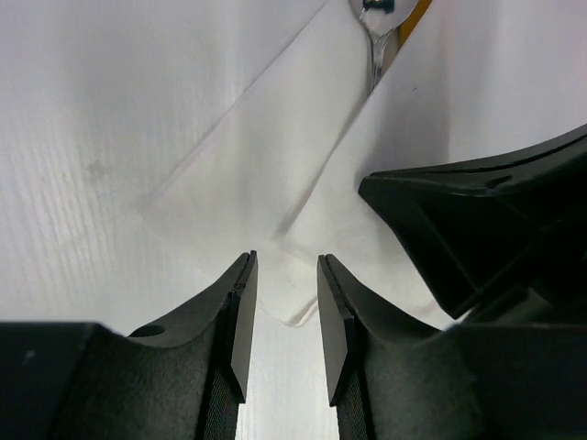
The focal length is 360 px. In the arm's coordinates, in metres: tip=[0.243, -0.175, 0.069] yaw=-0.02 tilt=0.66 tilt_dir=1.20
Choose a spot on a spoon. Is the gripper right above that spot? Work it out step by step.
Spoon: pixel (382, 17)
Where the gripper would land: (261, 229)
Gap right in the image ~ 0.064 m
Gap up in the image ~ 0.110 m
Image right, in the arm's axes = (cos(yaw), sin(yaw)) = (cos(-0.02), sin(-0.02)) = (1.000, -0.020)
Image up, in the arm's axes = (-sin(yaw), cos(yaw)) = (0.020, 1.000)
Move = gap right * image right + gap up * image up = 0.064 * (1.000, -0.020) + 0.110 * (0.020, 1.000) = (0.066, 0.109) m
New position = tip + move = (0.243, -0.175) + (0.066, 0.109) = (0.309, -0.066) m
Distance to move = sqrt(0.066**2 + 0.109**2) = 0.127 m
Lined up (within 0.02 m)? 0.127 >= 0.02, so no
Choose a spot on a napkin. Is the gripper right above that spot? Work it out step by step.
Napkin: pixel (486, 80)
Where the gripper would land: (261, 229)
Gap right in the image ~ 0.135 m
Gap up in the image ~ 0.083 m
Image right, in the arm's axes = (cos(yaw), sin(yaw)) = (cos(-0.02), sin(-0.02)) = (1.000, -0.020)
Image up, in the arm's axes = (-sin(yaw), cos(yaw)) = (0.020, 1.000)
Move = gap right * image right + gap up * image up = 0.135 * (1.000, -0.020) + 0.083 * (0.020, 1.000) = (0.137, 0.080) m
New position = tip + move = (0.243, -0.175) + (0.137, 0.080) = (0.380, -0.095) m
Distance to move = sqrt(0.137**2 + 0.080**2) = 0.159 m
Lined up (within 0.02 m)? 0.159 >= 0.02, so no
